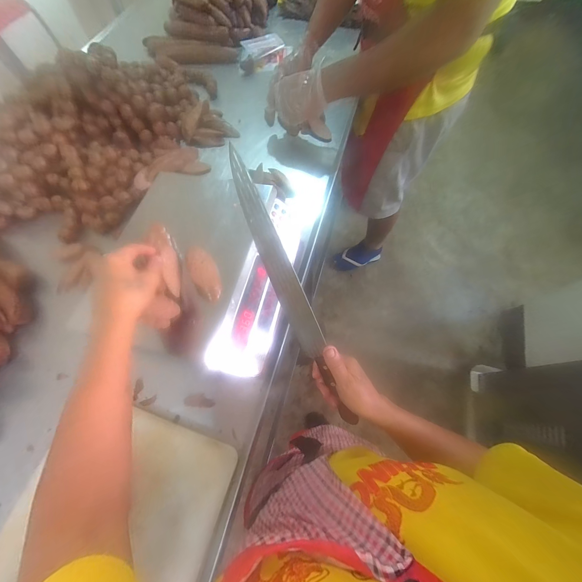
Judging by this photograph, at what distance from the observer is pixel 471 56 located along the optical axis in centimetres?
57.4

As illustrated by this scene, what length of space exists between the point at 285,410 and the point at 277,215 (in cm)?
100.0

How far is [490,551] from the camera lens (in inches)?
6.68

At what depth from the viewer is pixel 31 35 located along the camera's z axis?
4.843ft

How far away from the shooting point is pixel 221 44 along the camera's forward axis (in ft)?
3.034

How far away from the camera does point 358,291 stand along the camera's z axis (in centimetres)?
153.3

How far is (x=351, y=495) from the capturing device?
0.793 ft

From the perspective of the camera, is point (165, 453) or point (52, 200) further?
point (52, 200)

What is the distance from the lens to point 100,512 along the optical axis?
21.9cm

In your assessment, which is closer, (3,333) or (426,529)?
(426,529)

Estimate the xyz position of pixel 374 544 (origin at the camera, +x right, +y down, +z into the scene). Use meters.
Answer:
(0.066, 0.201, 0.199)

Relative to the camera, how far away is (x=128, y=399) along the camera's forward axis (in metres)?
0.279

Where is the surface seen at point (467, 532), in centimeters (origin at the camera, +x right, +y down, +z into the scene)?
(12.9, 17.6, 18.3)

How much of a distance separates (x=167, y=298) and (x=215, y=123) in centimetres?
60.0

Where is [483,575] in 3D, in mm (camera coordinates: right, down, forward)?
(122, 180, 158)

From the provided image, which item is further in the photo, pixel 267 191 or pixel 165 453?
pixel 267 191

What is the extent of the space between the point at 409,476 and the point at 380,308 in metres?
1.367

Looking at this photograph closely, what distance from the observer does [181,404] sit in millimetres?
456

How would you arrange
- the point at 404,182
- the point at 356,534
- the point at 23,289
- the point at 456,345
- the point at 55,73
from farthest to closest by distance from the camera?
1. the point at 456,345
2. the point at 404,182
3. the point at 55,73
4. the point at 23,289
5. the point at 356,534

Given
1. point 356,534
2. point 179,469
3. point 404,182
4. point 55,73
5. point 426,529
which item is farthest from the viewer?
point 404,182

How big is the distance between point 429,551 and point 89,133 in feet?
3.332

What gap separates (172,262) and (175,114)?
1.954 feet

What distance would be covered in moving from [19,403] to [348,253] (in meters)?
1.398
